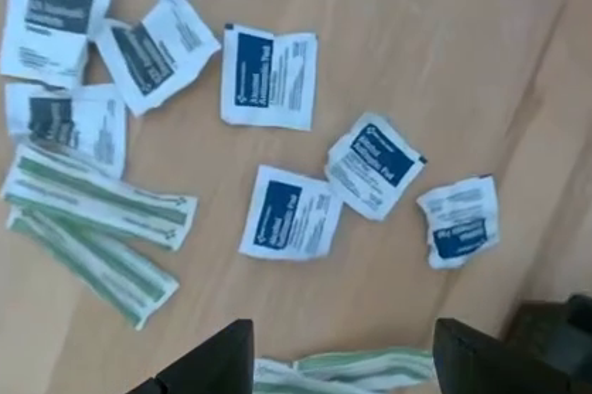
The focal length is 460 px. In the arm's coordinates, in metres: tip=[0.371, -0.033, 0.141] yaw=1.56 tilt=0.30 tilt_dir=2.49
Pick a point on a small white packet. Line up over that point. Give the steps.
Small white packet: pixel (269, 60)
Where the gripper would land: (270, 261)
Error right in the image ≈ 0.000 m
Error up in the image ≈ 0.104 m
Image right, in the arm's axes = (cos(yaw), sin(yaw)) = (cos(1.56), sin(1.56)) = (0.011, 1.000)
Image up, in the arm's axes = (-sin(yaw), cos(yaw)) = (-1.000, 0.011)
Move = error right × image right + error up × image up = 0.000 × (0.011, 1.000) + 0.104 × (-1.000, 0.011) = (-0.104, 0.001) m
Target = tip + move = (0.371, -0.033) + (-0.104, 0.001) = (0.267, -0.032) m
Length of the move = √((-0.104)² + 0.001²) = 0.104 m
Already lined up (within 0.02 m)? 0.104 ≥ 0.02, so no
